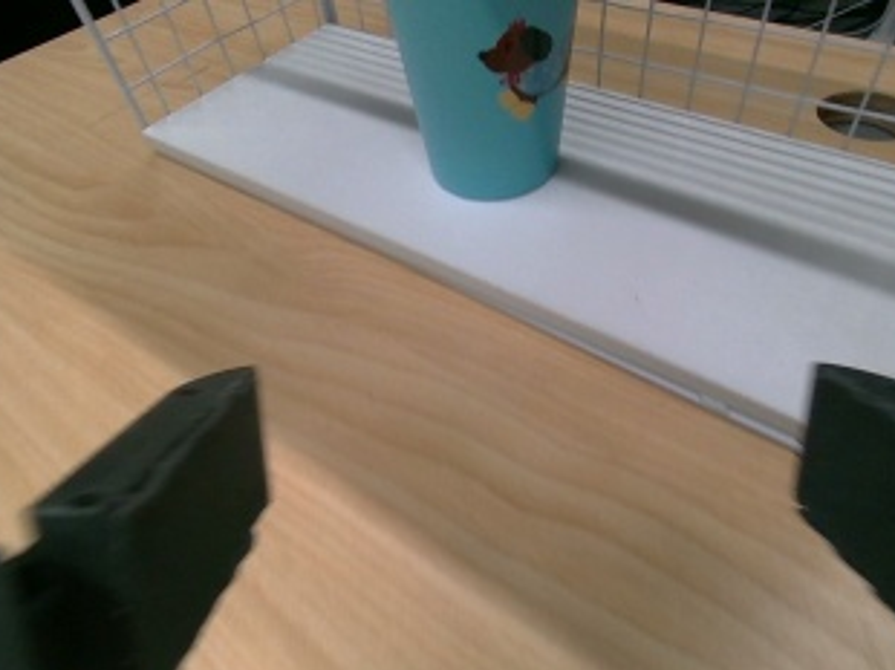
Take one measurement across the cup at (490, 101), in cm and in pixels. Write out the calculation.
Real size: about 6.6 cm
Edges: (414, 101), (564, 101)
Apparent size = 564 - 414 = 150 px
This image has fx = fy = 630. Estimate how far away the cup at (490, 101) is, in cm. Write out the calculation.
Distance from the camera = focal length * real size / apparent size = 630 * 6.6 / 150 = 27.7 cm
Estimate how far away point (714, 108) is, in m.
0.345
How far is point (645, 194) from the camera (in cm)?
29.8
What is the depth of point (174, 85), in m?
0.416
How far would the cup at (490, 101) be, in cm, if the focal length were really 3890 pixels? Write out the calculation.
Distance from the camera = focal length * real size / apparent size = 3890 * 6.6 / 150 = 171.2 cm
